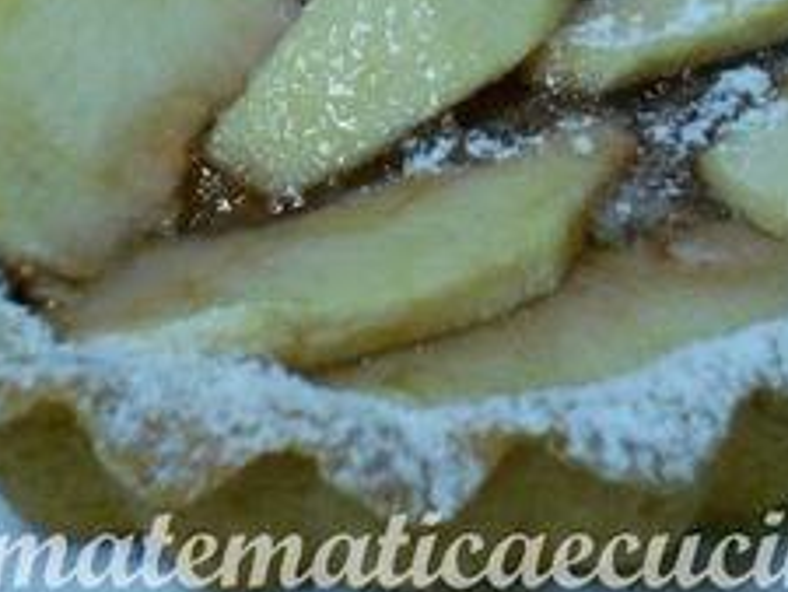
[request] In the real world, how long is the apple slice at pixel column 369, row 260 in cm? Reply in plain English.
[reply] 4.5 centimetres, roughly.
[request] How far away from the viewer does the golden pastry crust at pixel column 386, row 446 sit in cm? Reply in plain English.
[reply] 25.4 centimetres, roughly.
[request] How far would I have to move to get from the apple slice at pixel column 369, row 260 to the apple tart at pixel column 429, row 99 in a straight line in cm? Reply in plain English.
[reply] About 2.3 centimetres apart.
